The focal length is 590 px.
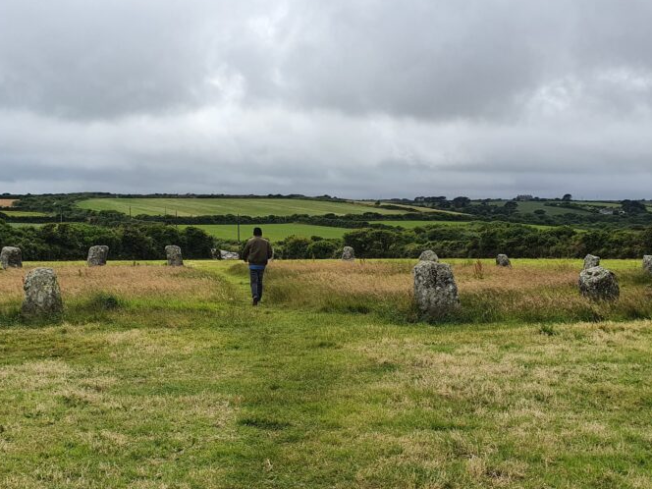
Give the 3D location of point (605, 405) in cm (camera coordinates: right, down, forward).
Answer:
(380, 220, 830)

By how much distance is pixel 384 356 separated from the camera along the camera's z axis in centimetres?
1143

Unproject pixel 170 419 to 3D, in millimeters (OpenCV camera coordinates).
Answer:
(-2042, 2297, 7570)

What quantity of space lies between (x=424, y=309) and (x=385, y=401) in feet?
26.1

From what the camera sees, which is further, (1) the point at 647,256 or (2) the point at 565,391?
(1) the point at 647,256

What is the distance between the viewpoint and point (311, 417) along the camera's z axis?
768 centimetres

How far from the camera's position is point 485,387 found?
9051mm

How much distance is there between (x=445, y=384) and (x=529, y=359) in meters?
2.70

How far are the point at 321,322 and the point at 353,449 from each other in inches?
362

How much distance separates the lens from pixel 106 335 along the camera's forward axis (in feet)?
44.9

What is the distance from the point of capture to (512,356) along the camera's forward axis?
11.4 m

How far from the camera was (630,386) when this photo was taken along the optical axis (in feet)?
30.1

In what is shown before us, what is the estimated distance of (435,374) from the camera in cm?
994

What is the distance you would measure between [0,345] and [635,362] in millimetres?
12944

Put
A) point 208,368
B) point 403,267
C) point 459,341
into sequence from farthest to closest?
point 403,267
point 459,341
point 208,368

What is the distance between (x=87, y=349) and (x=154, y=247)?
54.4m

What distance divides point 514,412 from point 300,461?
3206mm

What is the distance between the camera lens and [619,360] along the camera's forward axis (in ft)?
36.4

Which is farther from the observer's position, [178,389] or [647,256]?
[647,256]

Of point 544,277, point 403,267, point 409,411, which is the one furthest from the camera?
point 403,267

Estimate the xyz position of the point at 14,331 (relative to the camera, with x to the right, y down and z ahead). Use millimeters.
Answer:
(-7844, 2196, 14273)

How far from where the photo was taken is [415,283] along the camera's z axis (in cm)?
1633
